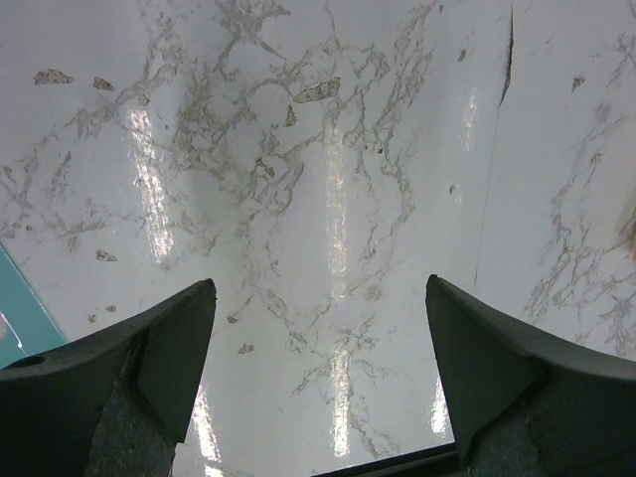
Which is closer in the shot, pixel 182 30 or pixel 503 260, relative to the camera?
pixel 182 30

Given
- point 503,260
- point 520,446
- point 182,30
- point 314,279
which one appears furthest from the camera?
point 503,260

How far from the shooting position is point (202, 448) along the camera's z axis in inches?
11.12

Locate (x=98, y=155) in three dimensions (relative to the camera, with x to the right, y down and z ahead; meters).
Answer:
(-0.114, -0.043, 0.196)

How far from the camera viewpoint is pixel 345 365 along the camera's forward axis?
0.933ft

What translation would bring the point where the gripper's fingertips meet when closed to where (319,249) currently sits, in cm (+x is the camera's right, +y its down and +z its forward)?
(-0.1, -1.2, 9.5)

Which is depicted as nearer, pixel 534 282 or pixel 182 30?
pixel 182 30

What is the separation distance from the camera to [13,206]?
19.5cm

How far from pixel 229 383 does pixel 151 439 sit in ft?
0.592

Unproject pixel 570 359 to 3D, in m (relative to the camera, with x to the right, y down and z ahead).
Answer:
(0.047, 0.023, 0.073)

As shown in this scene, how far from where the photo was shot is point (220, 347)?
254 millimetres

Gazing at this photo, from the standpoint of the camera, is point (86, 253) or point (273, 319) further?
point (273, 319)

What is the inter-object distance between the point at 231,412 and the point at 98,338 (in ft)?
0.699

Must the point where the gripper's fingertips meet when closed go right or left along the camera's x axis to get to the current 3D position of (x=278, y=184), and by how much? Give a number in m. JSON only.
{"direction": "left", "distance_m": 0.024}

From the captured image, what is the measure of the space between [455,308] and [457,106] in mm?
158

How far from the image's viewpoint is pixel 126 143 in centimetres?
19.7

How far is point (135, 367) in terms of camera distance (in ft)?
0.282

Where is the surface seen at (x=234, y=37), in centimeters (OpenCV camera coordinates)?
(-4.4, -10.0, 19.1)

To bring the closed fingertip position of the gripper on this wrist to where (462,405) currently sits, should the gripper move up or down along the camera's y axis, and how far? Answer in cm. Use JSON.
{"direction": "down", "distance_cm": 2.9}

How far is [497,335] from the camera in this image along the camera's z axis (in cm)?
9.0

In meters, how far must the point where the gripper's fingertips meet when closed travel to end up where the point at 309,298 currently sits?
0.109

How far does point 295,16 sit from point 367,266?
0.151 metres

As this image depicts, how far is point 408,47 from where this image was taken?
212 millimetres

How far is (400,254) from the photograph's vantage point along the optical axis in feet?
0.853

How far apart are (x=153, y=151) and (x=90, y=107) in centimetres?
3.4

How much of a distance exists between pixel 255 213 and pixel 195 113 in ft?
0.204

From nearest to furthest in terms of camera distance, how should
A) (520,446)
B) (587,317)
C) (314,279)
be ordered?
(520,446) < (314,279) < (587,317)
